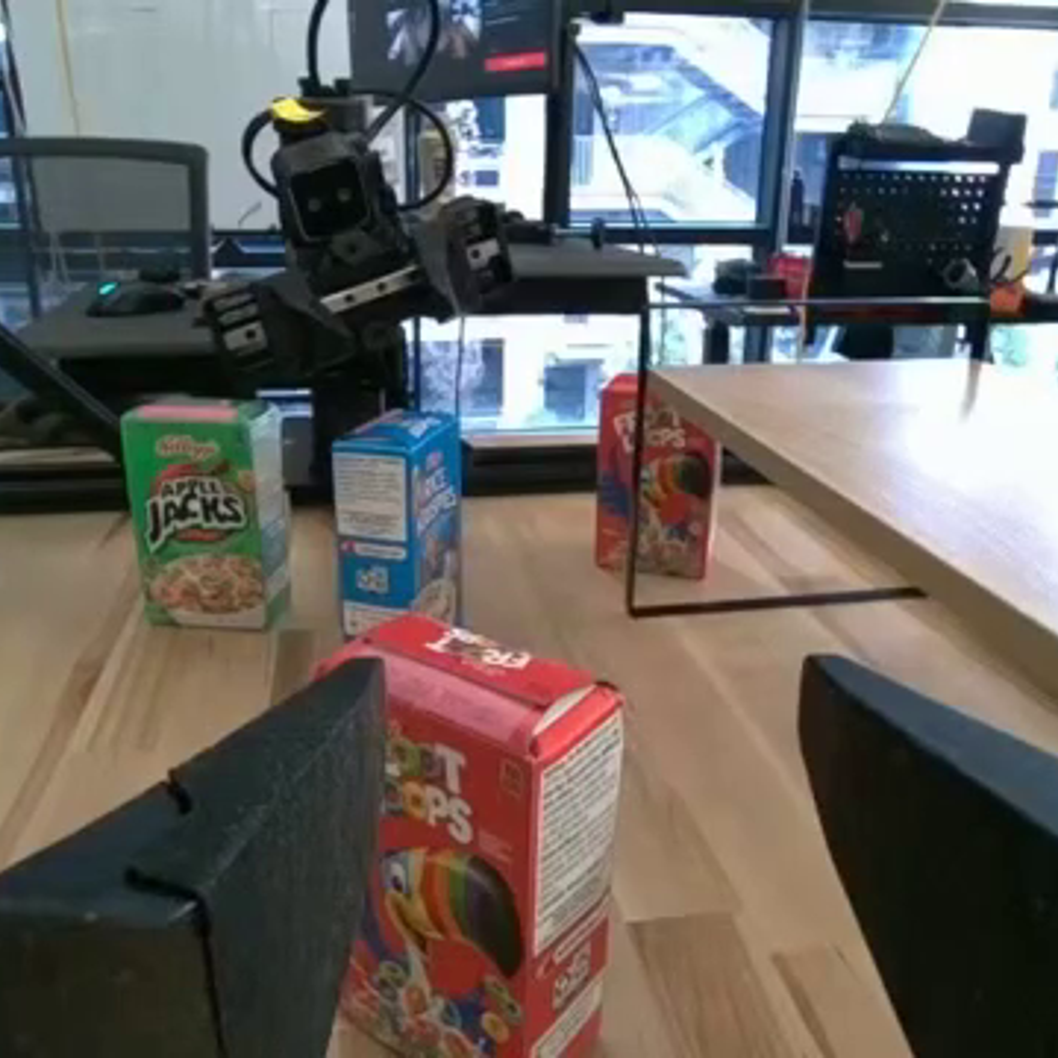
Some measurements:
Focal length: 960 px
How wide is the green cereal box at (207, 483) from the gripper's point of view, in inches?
3.3 inches.

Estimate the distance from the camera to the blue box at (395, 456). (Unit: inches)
17.7 inches.

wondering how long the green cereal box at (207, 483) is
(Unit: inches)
5.0 inches.

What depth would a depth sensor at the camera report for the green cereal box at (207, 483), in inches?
20.1 inches.

